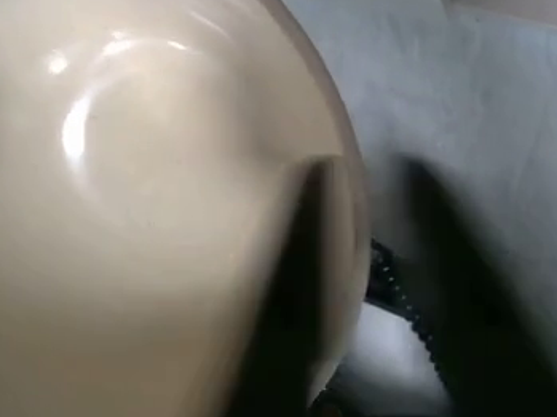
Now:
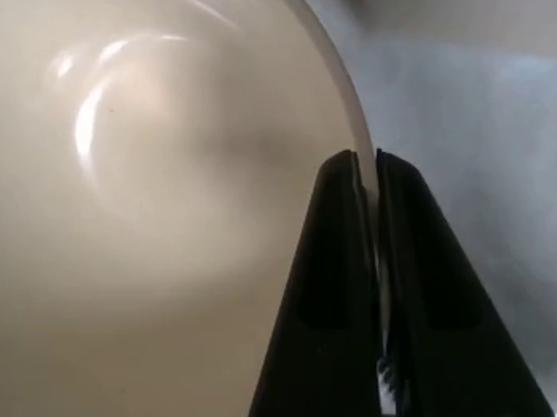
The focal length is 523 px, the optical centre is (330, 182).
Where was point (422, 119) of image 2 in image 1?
[487, 100]
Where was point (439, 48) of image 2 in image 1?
[514, 29]
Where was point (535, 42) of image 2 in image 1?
out of view
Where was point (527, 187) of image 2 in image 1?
out of view
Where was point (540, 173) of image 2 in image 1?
out of view
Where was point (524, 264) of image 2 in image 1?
out of view
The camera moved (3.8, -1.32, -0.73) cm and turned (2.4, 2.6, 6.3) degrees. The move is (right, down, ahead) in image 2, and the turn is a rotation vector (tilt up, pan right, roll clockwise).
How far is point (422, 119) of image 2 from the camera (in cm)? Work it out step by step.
Match in image 1: (487, 100)
Lens distortion: small
With the camera's turn undone = (487, 100) rotated by (-2.4, -2.6, -6.3) degrees = (452, 108)
Parallax in x = 452 − 422 = 30 px
Pixels from centre = 452 − 330 = 122 px
Depth = (focal length × move right − pixels from centre × move ahead) / parallax = (523 × 3.8 − 122 × (-0.73)) / 30 = (1987.4 − (-89.06)) / 30 = 2076.46 / 30 = 69.2 cm
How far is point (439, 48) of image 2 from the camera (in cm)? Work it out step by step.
Match in image 1: (514, 29)
Lens distortion: small
With the camera's turn undone = (514, 29) rotated by (-2.4, -2.6, -6.3) degrees = (470, 37)
Parallax in x = 470 − 439 = 31 px
Pixels from centre = 470 − 330 = 140 px
Depth = (focal length × move right − pixels from centre × move ahead) / parallax = (523 × 3.8 − 140 × (-0.73)) / 31 = (1987.4 − (-102.2)) / 31 = 2089.6 / 31 = 67.4 cm
